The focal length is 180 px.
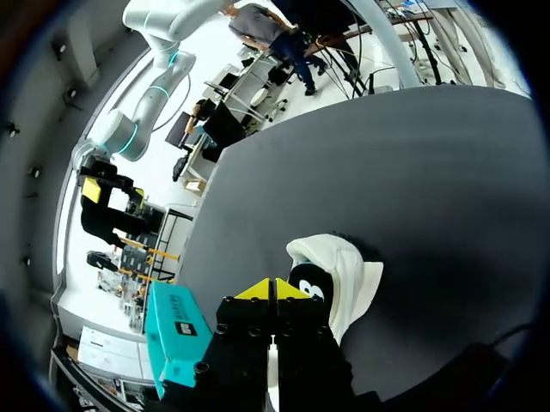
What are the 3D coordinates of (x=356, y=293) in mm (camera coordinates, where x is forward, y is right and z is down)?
(158, 84, 84)

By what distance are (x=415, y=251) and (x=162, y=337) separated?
0.52 m

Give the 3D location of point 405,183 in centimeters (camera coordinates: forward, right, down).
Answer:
(20.4, 18.4, -3.8)

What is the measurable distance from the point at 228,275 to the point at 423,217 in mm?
443

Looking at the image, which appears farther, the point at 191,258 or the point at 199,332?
the point at 191,258

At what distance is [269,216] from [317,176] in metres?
0.14

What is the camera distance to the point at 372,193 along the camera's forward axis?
0.24 m

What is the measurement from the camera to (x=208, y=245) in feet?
2.01

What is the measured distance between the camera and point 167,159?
2574 mm

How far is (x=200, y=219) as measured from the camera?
2.563ft

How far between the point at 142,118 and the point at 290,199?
0.49 metres

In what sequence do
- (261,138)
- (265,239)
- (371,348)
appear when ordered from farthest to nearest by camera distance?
(261,138)
(265,239)
(371,348)

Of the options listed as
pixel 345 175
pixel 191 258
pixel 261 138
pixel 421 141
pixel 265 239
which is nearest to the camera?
pixel 421 141

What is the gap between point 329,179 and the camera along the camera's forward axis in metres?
0.31

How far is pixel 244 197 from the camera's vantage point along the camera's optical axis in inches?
20.79

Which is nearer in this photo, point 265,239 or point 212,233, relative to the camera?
point 265,239

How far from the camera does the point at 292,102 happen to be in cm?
229.4

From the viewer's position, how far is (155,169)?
8.134 feet

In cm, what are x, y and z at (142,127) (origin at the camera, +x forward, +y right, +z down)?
(38.6, -38.3, -24.3)

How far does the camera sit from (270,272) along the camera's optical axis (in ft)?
1.11

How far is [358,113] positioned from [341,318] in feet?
1.20

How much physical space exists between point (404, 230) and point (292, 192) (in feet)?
0.78

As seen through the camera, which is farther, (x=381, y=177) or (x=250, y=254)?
(x=250, y=254)
